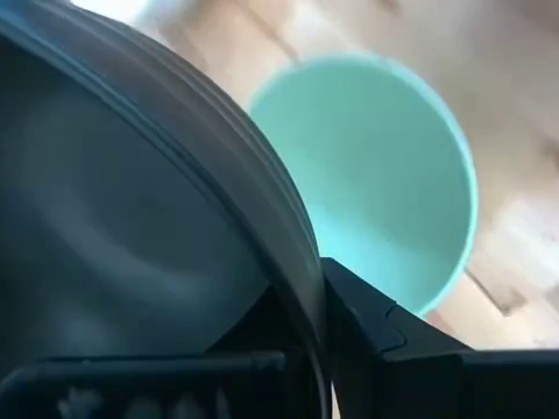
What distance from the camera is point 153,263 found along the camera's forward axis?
134 millimetres

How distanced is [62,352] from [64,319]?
0.48 inches

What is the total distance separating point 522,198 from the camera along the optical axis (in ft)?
0.700

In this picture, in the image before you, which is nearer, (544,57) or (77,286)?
(77,286)

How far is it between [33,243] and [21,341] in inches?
1.51

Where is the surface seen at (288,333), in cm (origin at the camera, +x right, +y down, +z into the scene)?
(0.2, 2.1, 6.4)

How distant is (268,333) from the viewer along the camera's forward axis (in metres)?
0.063

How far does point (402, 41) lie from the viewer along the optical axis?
0.779 ft

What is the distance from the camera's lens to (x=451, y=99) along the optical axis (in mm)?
227

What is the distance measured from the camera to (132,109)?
0.185 feet

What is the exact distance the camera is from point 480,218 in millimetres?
228

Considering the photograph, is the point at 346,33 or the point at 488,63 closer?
the point at 488,63

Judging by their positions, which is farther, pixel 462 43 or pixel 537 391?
pixel 462 43

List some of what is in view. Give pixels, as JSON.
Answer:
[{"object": "mint bowl", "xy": [381, 175]}]

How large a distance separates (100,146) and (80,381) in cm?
9.7

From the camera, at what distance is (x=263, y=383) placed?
0.035m

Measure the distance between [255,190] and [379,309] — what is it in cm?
3.3

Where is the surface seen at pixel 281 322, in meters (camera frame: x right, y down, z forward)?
(0.000, 0.020, 0.067)
